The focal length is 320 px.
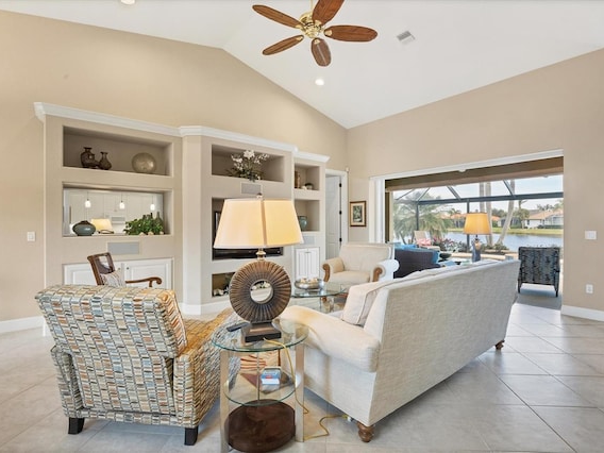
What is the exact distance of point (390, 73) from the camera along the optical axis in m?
5.20

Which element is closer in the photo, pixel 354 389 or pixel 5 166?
pixel 354 389

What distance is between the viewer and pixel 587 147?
158 inches

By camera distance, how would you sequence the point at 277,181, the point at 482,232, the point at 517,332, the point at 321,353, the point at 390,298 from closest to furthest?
the point at 390,298
the point at 321,353
the point at 517,332
the point at 482,232
the point at 277,181

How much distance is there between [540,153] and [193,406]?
528 cm

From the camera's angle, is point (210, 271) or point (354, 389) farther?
point (210, 271)

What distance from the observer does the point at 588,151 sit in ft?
13.2

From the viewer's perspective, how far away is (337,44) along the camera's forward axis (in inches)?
189

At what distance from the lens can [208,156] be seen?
4.72 m

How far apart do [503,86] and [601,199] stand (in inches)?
84.0

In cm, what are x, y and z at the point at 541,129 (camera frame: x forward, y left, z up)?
(440, -345, 140)

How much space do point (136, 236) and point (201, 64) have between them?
2.95m

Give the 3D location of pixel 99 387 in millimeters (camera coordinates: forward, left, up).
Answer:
(1841, 1132, -904)

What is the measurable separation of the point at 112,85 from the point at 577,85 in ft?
20.7

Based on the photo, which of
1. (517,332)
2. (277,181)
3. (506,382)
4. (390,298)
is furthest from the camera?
(277,181)

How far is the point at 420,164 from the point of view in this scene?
5916mm

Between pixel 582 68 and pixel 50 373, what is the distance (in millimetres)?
6794

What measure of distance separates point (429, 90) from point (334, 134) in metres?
2.30

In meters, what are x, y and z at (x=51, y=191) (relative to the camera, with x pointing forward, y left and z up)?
(3.86, 2.92, 0.40)

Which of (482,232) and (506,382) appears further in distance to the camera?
(482,232)

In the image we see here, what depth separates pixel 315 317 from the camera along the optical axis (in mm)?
2090

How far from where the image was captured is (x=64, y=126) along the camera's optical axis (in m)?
3.94

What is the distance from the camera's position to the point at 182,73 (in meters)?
5.07
